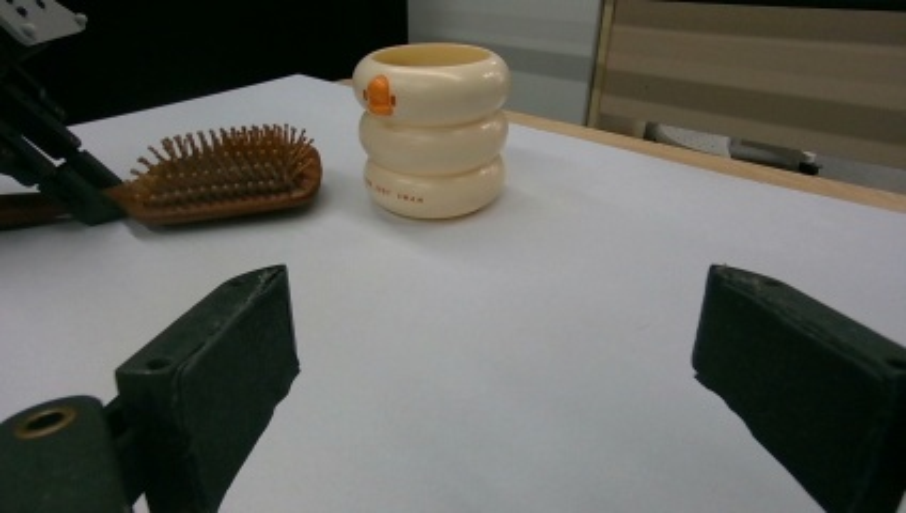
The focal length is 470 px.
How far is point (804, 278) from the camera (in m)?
0.261
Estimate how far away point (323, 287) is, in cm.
26.2
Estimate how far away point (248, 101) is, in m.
0.572
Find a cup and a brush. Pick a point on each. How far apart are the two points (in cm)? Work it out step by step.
Cup: at (432, 129), depth ~ 28.4 cm
Brush: at (219, 169), depth ~ 32.4 cm
Gap across the image ~ 15.3 cm
Depth gap = 32.4 - 28.4 = 4.0 cm
Distance = sqrt(gap across the image**2 + depth gap**2) = sqrt(15.3**2 + 4.0**2) = 15.8 cm
